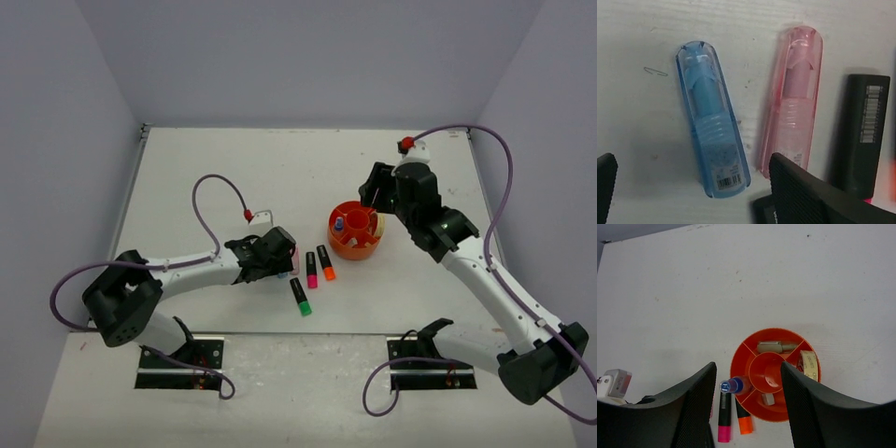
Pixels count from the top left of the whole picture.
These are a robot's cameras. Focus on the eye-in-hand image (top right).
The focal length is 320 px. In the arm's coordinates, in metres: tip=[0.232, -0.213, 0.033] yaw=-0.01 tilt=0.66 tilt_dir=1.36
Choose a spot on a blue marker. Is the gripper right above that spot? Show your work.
Blue marker: at (713, 127)
Where the gripper would land: (682, 159)
Gap right in the image ~ 0.015 m
Gap up in the image ~ 0.020 m
Image right, in the arm's axes = (cos(yaw), sin(yaw)) = (cos(-0.01), sin(-0.01)) = (1.000, -0.010)
Image up, in the arm's axes = (-sin(yaw), cos(yaw)) = (0.010, 1.000)
Move = gap right * image right + gap up * image up = 0.015 * (1.000, -0.010) + 0.020 * (0.010, 1.000) = (0.015, 0.020) m
Target = tip + move = (0.232, -0.213) + (0.015, 0.020) = (0.247, -0.193) m
Distance to move = sqrt(0.015**2 + 0.020**2) = 0.025 m
Lined up (within 0.02 m)? 0.025 >= 0.02, so no
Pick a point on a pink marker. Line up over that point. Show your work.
Pink marker: at (791, 102)
Where the gripper would land: (682, 159)
Gap right in the image ~ 0.057 m
Gap up in the image ~ 0.033 m
Image right, in the arm's axes = (cos(yaw), sin(yaw)) = (cos(-0.01), sin(-0.01)) = (1.000, -0.010)
Image up, in the arm's axes = (-sin(yaw), cos(yaw)) = (0.010, 1.000)
Move = gap right * image right + gap up * image up = 0.057 * (1.000, -0.010) + 0.033 * (0.010, 1.000) = (0.057, 0.032) m
Target = tip + move = (0.232, -0.213) + (0.057, 0.032) = (0.289, -0.181) m
Distance to move = sqrt(0.057**2 + 0.032**2) = 0.065 m
Lined up before moving (within 0.02 m)? 0.065 >= 0.02, so no
